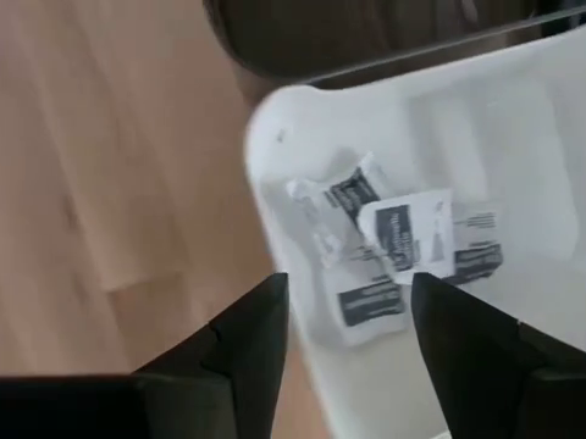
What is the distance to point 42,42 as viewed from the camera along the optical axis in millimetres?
190

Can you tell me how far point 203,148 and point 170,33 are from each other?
57 mm

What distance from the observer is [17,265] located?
0.641 feet

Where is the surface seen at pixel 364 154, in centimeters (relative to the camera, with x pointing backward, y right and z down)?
(-21.2, 3.9, -3.5)

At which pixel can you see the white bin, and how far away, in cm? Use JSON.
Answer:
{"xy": [532, 244], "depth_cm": 22.5}

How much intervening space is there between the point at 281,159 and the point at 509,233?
0.452 feet

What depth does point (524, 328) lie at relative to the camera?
0.227 feet

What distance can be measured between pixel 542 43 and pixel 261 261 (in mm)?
165

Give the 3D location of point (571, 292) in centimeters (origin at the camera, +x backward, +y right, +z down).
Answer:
(-20.3, 15.0, 3.9)

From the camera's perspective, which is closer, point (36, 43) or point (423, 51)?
point (36, 43)

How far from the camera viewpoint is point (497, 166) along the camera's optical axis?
0.221 m

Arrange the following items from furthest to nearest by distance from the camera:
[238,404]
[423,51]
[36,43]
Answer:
[423,51] → [36,43] → [238,404]

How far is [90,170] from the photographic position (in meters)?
0.197

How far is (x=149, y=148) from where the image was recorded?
0.199 meters

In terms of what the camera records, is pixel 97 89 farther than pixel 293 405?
No

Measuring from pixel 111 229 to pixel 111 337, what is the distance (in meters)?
0.054

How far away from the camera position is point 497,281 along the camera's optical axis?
216 mm

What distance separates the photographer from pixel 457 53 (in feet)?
0.697
